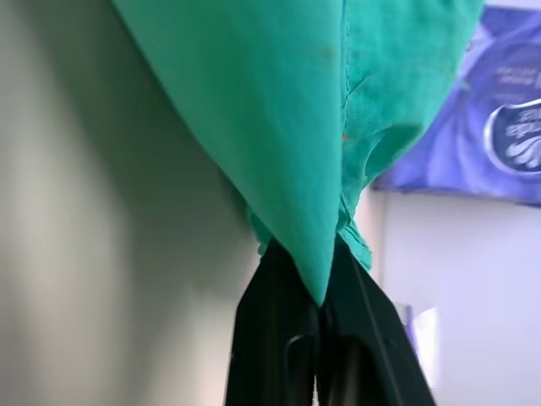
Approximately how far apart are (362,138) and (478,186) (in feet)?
1.27

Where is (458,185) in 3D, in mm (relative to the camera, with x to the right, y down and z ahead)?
(237, -22, 412)

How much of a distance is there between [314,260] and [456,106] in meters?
0.43

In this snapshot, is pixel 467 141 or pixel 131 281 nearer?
pixel 131 281

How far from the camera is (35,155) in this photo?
62mm

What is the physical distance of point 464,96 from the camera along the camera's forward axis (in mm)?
406

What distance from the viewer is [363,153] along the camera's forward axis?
0.343ft

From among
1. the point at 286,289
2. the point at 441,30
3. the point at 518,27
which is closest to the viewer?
the point at 286,289

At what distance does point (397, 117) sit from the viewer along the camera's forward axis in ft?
0.34

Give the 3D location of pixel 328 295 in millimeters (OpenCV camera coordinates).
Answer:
(12, 18, 64)

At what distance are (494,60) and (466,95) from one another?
54mm

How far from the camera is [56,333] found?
6.8cm

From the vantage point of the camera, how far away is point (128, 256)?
3.05 inches

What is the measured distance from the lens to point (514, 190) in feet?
1.36

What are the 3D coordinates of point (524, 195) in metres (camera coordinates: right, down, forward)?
(0.322, -0.009, 0.414)

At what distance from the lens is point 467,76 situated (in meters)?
0.41

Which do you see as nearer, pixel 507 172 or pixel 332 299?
pixel 332 299

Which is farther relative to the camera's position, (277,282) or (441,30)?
(441,30)

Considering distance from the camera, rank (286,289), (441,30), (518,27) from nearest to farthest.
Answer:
(286,289), (441,30), (518,27)

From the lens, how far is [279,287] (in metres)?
0.06

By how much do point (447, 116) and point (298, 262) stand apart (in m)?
0.42

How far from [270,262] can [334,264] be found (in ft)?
0.04
